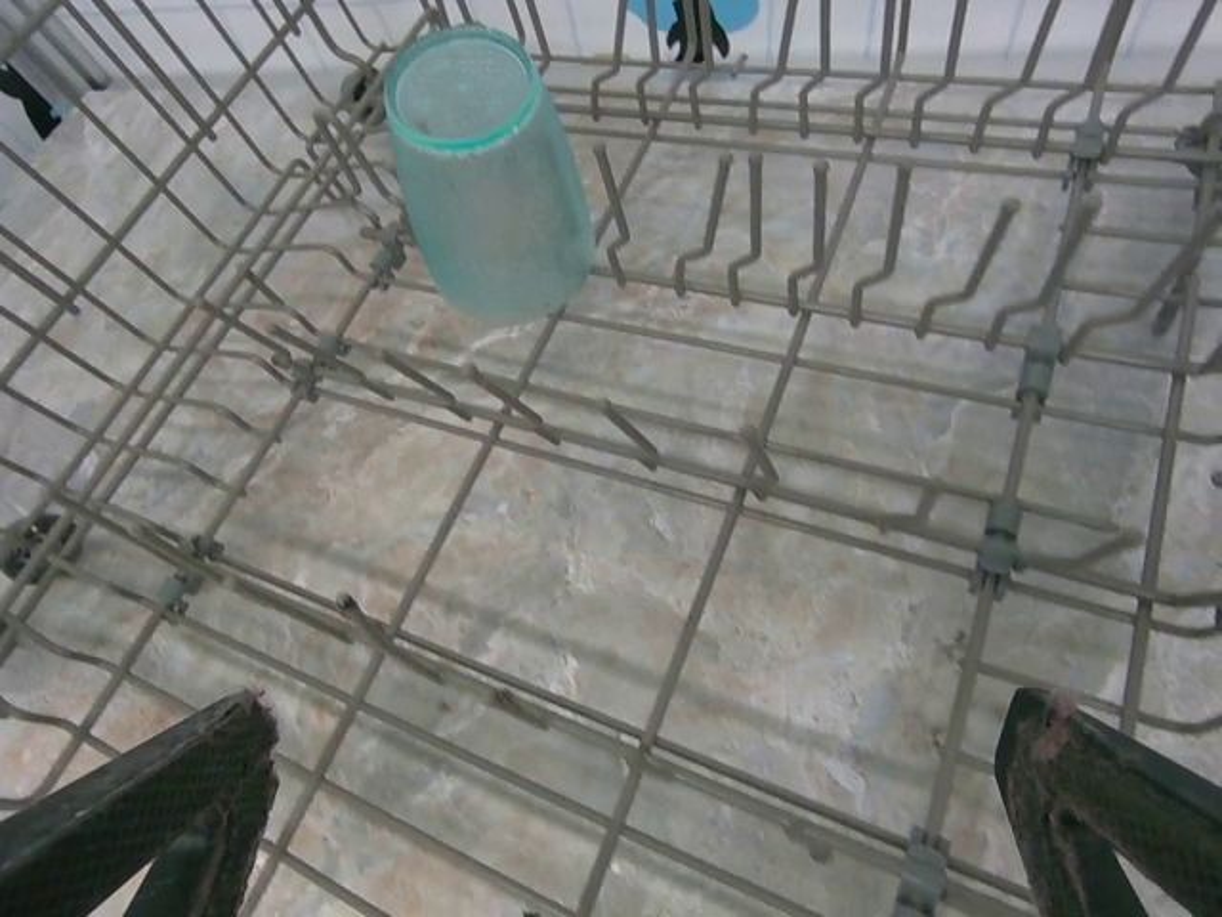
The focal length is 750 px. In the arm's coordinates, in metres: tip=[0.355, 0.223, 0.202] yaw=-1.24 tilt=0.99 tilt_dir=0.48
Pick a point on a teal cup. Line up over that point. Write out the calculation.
Teal cup: pixel (489, 172)
Spot straight below the gripper: (757, 830)
Offset right in the picture ≈ -0.063 m
Offset up in the picture ≈ 0.196 m
Picture right, in the arm's axes = (cos(yaw), sin(yaw)) = (cos(-1.24), sin(-1.24)) = (0.325, -0.946)
Picture up, in the arm's axes = (-sin(yaw), cos(yaw)) = (0.946, 0.325)
Move = offset right × picture right + offset up × picture up = -0.063 × (0.325, -0.946) + 0.196 × (0.946, 0.325) = (0.165, 0.123) m
Target = tip + move = (0.355, 0.223) + (0.165, 0.123) = (0.520, 0.346) m
Length of the move = √(0.165² + 0.123²) = 0.206 m
Already lined up (within 0.02 m)? 0.206 ≥ 0.02, so no
